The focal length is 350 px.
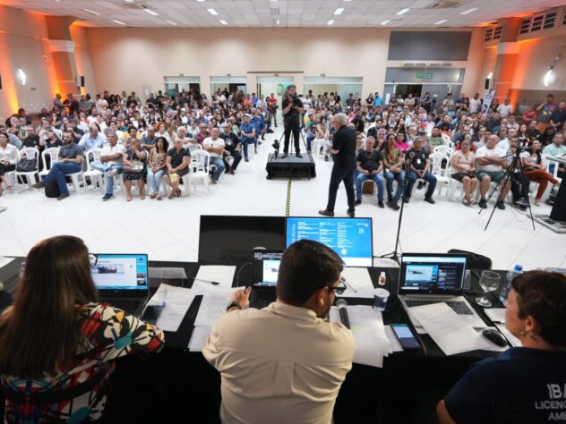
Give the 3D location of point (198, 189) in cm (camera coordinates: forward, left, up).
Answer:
(659, 163, 44)

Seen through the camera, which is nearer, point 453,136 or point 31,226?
point 31,226

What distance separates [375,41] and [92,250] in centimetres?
1653

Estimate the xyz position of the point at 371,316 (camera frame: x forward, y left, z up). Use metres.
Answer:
(1.89, -0.47, -0.56)

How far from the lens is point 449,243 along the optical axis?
15.0 feet

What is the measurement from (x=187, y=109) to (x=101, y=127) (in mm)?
3595

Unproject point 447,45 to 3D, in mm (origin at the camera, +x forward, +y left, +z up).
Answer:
(16470, -7654, 7802)

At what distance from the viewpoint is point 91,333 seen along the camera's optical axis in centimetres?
127

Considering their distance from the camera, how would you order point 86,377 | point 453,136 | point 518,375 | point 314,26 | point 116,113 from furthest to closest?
point 314,26, point 116,113, point 453,136, point 86,377, point 518,375

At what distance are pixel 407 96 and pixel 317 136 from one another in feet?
29.9

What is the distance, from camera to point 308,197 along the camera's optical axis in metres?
6.26

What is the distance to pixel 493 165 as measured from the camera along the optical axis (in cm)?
619

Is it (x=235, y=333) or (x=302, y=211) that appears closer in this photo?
(x=235, y=333)

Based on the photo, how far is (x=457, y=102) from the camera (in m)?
16.5

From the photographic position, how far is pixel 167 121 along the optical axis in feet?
32.5

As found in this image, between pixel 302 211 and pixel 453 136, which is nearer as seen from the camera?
pixel 302 211

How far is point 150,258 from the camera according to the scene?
3.91 meters

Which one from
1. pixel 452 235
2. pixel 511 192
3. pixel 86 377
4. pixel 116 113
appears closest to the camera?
pixel 86 377

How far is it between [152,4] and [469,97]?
584 inches

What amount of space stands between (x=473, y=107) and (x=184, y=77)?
13.5 m

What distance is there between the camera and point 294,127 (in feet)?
25.0

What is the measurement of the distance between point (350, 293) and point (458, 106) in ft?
51.2

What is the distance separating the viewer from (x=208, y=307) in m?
1.94
